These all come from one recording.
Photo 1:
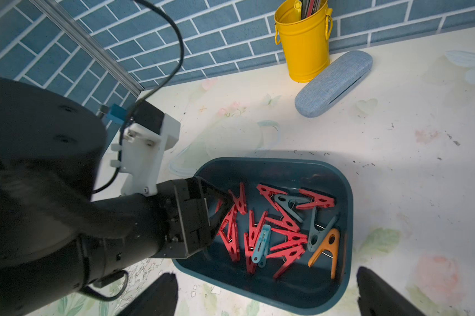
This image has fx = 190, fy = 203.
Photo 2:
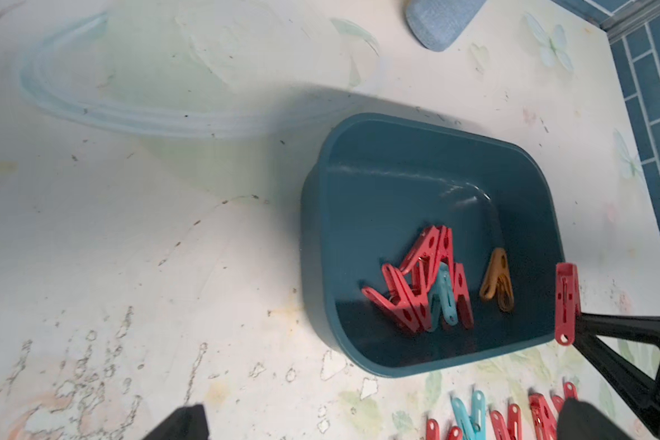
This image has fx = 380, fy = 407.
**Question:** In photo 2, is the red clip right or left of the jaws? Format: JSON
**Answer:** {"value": "right"}

